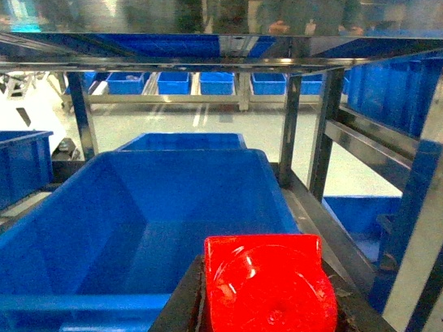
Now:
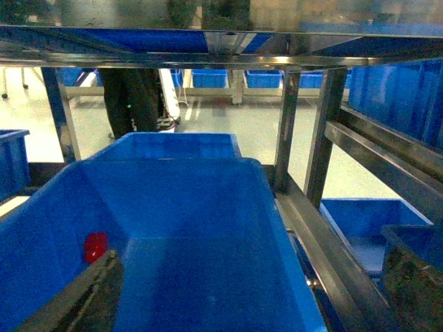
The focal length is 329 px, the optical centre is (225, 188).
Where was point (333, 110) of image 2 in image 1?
[332, 110]
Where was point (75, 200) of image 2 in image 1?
[102, 185]
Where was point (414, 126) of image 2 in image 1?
[403, 121]
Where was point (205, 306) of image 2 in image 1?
hidden
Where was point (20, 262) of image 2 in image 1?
[63, 229]
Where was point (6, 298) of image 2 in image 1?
[53, 256]
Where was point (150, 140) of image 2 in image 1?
[163, 140]
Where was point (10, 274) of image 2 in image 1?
[56, 238]
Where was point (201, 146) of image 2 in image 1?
[211, 144]
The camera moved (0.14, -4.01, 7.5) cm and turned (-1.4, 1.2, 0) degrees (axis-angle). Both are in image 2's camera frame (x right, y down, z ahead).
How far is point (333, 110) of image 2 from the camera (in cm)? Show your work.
Same point in image 1: (332, 110)
Lens distortion: small
With the camera's turn undone = (332, 110) rotated by (1.4, -1.2, 0) degrees = (325, 102)
Disparity in x = 325 − 333 = -8 px, too small to triangulate
Depth ≈ 92.4 cm
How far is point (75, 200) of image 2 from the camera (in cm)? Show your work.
Same point in image 1: (102, 185)
Lens distortion: small
With the camera's turn undone = (102, 185) rotated by (1.4, -1.2, 0) degrees = (94, 177)
Disparity in y = 177 − 200 = -23 px
Pixels from centre = 177 − 188 = -11 px
Depth = (focal length × move down − pixels from centre × move ahead) / disparity = (329 × (-4.01) − (-11) × 7.5) / (-23) = (-1319.29 − (-82.5)) / (-23) = -1236.79 / (-23) = 53.8 cm
